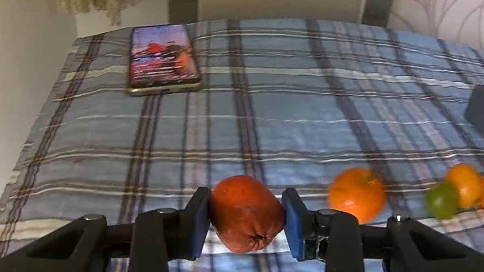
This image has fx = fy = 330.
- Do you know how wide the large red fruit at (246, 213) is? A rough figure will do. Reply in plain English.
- I'd put it at 29 mm.
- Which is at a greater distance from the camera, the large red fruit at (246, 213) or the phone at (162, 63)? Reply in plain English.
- The phone is more distant.
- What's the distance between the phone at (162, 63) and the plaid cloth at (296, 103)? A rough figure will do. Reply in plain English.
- Around 154 mm.
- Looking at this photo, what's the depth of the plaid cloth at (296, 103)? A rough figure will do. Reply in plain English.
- Its depth is about 328 mm.
